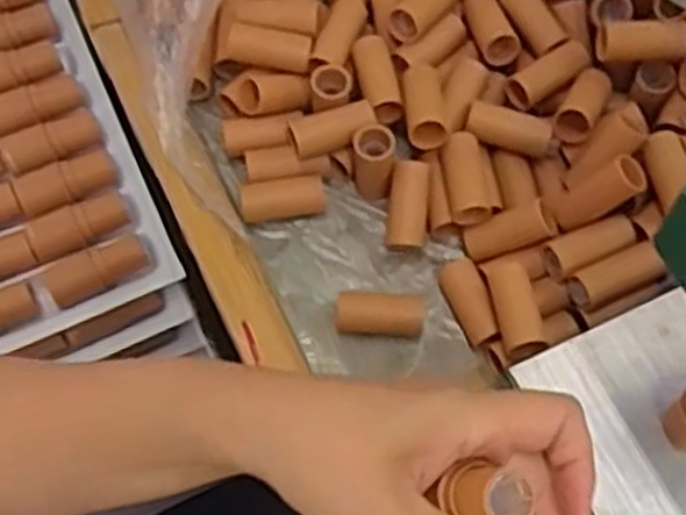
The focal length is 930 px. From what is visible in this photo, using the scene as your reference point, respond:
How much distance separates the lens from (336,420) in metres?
0.328

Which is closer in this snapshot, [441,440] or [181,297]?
[441,440]

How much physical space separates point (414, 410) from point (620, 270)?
7.52 inches

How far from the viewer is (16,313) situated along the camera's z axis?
52.9 cm

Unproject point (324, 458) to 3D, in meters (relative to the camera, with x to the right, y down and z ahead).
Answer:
(-0.006, 0.072, 0.329)

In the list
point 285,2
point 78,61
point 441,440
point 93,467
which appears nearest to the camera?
point 441,440

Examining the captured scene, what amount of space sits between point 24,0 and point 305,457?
1.350 feet

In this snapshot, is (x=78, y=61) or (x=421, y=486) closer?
(x=421, y=486)

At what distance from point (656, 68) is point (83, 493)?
366 mm

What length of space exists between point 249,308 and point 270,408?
0.140 meters

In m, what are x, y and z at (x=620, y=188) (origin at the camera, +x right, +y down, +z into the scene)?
(0.139, -0.034, 0.464)

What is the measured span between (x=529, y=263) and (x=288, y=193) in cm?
13.4

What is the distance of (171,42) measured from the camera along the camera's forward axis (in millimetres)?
497

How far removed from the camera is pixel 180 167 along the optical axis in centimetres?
49.3

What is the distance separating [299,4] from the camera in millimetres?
530

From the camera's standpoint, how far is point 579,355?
431 mm

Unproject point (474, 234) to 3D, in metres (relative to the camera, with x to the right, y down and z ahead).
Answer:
(0.071, -0.012, 0.496)

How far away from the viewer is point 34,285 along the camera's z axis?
1.748ft

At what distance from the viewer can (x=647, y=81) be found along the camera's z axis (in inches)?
20.21

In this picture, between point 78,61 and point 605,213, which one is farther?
point 78,61

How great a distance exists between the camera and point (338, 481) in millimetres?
328

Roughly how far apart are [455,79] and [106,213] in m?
0.215

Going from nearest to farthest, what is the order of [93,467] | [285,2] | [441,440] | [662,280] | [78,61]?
[441,440] < [93,467] < [662,280] < [285,2] < [78,61]
